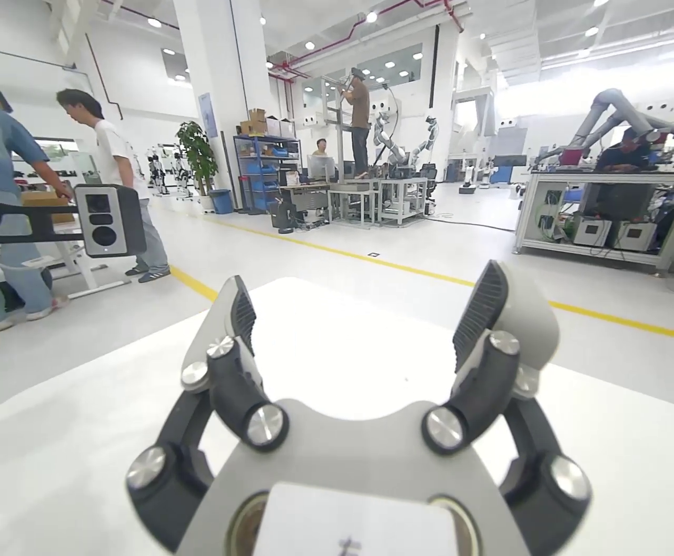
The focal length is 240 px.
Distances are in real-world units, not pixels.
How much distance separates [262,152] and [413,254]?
3.777 meters

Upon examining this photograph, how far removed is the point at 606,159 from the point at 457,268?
1.932 meters

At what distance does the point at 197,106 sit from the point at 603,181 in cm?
610.8

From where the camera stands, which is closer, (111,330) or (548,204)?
(111,330)

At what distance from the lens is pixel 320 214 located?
14.593ft

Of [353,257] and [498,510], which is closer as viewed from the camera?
[498,510]

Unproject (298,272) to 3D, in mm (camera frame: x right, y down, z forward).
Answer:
(-608, 130, 2451)

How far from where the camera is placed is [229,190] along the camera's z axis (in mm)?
4827

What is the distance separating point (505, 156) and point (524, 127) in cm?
64.1

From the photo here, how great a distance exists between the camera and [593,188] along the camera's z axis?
98.91 inches

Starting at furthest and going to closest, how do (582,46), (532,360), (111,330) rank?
1. (582,46)
2. (111,330)
3. (532,360)

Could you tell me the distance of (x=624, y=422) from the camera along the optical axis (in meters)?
0.339

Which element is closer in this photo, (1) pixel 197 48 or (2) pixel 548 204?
(2) pixel 548 204

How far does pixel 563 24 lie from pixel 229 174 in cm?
744.7

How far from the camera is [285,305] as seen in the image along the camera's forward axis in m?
0.644

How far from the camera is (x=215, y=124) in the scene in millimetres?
4245

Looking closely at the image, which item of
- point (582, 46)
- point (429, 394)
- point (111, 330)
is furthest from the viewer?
point (582, 46)

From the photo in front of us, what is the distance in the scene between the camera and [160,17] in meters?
4.946

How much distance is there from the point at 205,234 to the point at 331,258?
8.031 ft

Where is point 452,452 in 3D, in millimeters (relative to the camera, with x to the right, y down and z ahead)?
(22, 44, 54)

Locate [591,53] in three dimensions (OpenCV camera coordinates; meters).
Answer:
(4.745, -4.182, 4.720)

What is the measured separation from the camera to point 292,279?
2.614 feet

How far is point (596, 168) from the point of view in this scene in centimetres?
253.6
